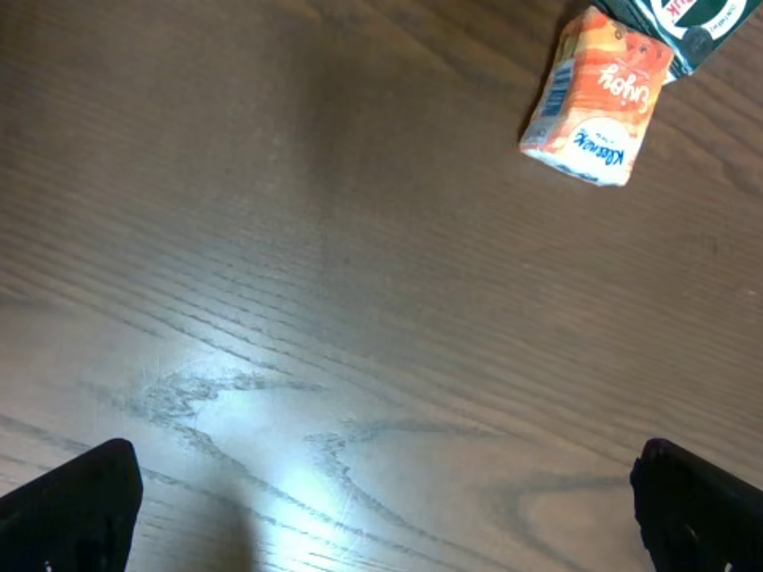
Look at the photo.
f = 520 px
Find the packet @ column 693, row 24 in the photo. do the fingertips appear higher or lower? lower
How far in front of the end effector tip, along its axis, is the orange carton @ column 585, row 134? 18.8 centimeters
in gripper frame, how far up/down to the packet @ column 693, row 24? 7.8 centimeters up
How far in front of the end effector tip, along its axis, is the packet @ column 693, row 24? 21.5 centimeters
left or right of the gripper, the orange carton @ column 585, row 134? right
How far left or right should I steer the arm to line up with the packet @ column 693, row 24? 15.6 centimeters to the right
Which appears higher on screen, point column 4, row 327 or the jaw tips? point column 4, row 327
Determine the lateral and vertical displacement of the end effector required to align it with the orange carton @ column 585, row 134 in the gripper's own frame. 10.0 centimeters to the right; 2.9 centimeters up
